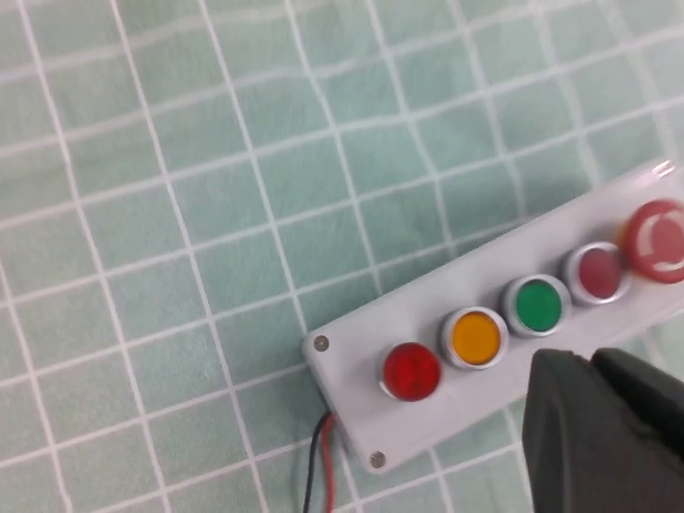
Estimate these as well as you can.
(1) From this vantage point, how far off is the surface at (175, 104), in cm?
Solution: About 36.1cm.
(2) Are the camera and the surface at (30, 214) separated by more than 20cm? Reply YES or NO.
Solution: YES
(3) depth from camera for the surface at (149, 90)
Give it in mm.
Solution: Estimated at 360mm.
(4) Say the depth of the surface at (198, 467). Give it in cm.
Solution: Depth: 34.5cm.
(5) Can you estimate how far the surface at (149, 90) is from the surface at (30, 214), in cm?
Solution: That's roughly 9.3cm.
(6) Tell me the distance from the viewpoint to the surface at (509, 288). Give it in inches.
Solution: 11.8in, roughly.
